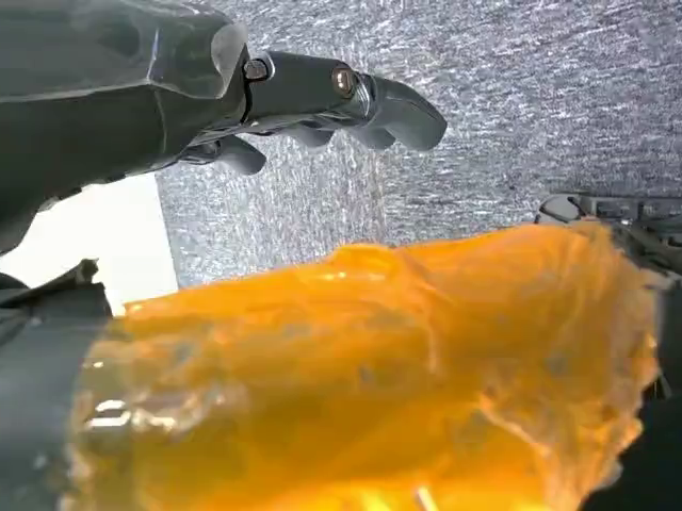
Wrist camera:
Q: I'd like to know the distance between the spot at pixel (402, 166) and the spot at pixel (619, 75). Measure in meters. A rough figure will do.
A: 0.28 meters
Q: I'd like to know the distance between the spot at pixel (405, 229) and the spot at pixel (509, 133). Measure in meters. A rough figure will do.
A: 0.21 meters
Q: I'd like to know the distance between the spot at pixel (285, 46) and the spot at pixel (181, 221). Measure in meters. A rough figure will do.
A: 0.58 meters
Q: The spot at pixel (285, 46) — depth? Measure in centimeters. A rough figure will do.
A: 76 centimeters
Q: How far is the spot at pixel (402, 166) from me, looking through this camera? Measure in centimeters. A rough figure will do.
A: 67 centimeters
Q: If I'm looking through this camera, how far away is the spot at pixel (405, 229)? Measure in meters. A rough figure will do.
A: 0.70 meters
